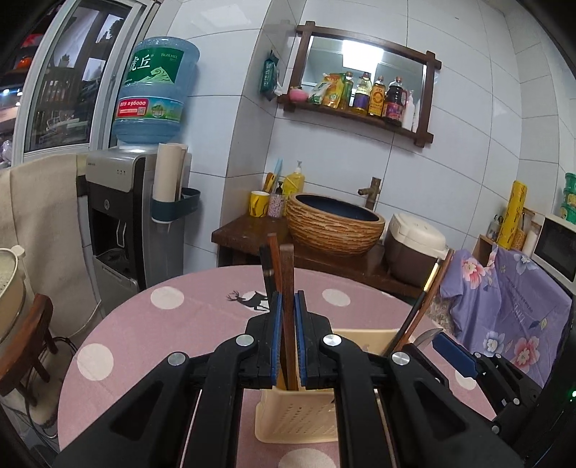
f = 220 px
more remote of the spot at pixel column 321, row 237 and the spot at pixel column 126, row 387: the spot at pixel column 321, row 237
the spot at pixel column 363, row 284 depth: 60.0 cm
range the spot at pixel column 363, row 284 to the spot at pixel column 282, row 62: 103.1 cm
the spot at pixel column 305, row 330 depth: 8.5 cm
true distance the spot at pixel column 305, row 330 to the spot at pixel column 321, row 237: 62.7 cm
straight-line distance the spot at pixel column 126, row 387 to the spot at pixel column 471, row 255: 107.0 cm
